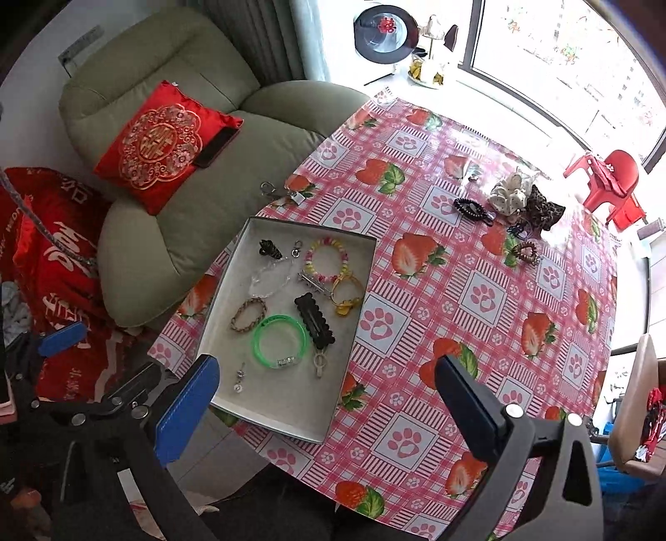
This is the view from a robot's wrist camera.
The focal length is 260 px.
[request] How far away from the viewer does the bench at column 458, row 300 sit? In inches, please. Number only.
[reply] 13.9
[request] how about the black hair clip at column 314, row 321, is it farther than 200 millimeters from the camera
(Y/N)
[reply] Y
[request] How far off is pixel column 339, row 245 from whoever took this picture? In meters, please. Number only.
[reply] 0.387
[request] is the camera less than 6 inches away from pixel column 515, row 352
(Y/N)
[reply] N
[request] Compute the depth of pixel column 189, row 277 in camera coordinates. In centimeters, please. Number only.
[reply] 56.2
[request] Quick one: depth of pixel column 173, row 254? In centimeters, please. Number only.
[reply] 55.8
